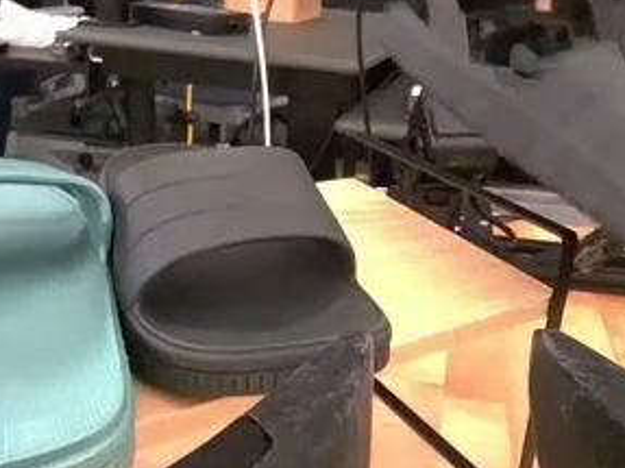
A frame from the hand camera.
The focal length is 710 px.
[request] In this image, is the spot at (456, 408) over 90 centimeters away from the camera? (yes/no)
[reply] No.
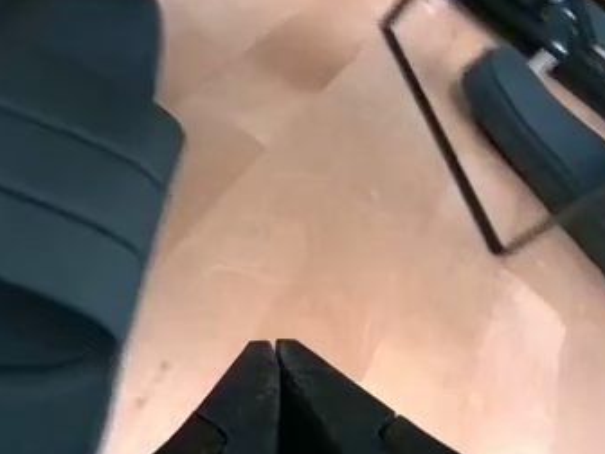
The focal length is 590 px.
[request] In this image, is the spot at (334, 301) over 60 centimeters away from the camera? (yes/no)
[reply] No.
